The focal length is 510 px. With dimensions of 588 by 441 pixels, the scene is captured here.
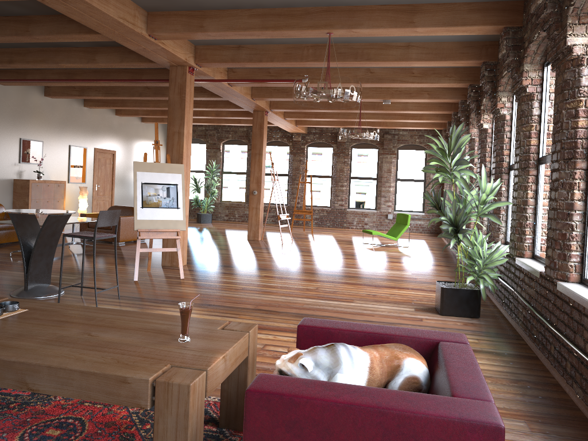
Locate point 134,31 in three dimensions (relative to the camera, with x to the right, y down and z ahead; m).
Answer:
(-1.91, -1.98, 6.07)

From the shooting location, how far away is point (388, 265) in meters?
9.11

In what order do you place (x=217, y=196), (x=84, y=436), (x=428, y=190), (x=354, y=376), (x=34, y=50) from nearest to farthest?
(x=354, y=376) → (x=84, y=436) → (x=34, y=50) → (x=428, y=190) → (x=217, y=196)

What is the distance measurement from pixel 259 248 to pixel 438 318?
5.77 meters

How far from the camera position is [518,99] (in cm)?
560

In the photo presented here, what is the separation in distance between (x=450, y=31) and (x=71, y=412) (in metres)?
5.10

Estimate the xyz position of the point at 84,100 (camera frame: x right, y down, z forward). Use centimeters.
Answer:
(-537, -247, 1305)

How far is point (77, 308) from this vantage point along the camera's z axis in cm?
296

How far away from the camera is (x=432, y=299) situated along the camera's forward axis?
20.7ft

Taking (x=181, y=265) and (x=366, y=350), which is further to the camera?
(x=181, y=265)

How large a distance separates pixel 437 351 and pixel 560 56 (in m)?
2.91

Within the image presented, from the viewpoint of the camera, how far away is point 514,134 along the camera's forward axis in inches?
260

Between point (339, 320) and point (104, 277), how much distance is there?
3.39m

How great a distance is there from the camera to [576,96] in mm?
3848

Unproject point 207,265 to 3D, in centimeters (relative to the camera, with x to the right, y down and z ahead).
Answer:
(-139, 109, 811)

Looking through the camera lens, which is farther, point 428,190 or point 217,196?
point 217,196

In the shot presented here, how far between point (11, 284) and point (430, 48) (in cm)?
615

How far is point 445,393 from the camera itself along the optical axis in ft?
6.20

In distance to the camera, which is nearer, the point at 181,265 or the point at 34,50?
the point at 181,265

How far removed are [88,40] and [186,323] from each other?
18.1 feet

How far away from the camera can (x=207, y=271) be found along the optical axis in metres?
7.58

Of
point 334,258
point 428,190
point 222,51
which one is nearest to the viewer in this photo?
point 222,51

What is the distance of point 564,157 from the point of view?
3.93 meters
